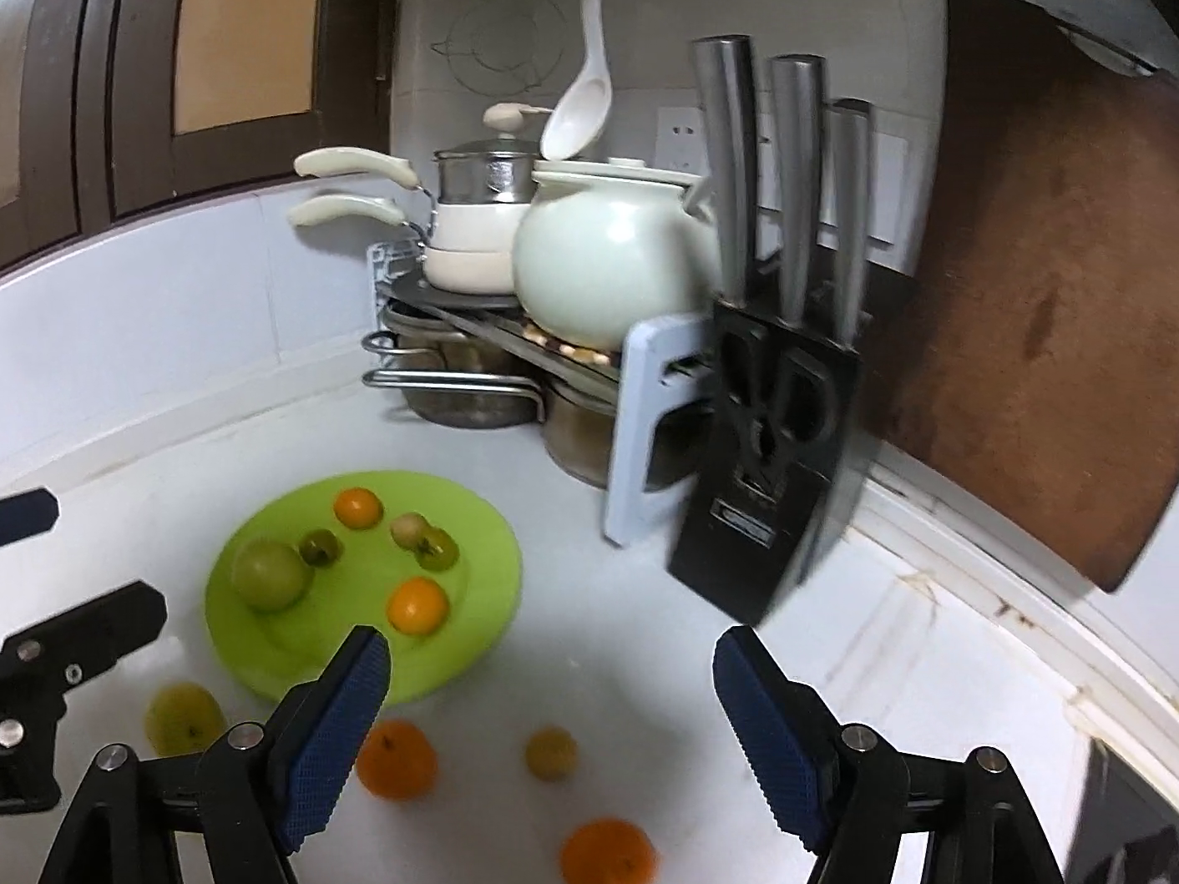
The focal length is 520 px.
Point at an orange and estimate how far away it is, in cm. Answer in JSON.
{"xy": [607, 862], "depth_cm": 17.0}
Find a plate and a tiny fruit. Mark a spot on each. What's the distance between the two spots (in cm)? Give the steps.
Plate: at (273, 651), depth ≈ 26.6 cm
Tiny fruit: at (417, 606), depth ≈ 28.5 cm
Offset across the image ≈ 9.4 cm
Depth offset = 28.5 − 26.6 = 1.9 cm
Distance = √(offset across the image² + depth offset²) = √(9.4² + 1.9²) = 9.6 cm
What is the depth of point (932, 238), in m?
0.257
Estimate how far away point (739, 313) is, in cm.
23.1
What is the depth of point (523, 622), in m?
0.318
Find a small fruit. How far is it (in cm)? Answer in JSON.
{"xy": [268, 572], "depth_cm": 28.2}
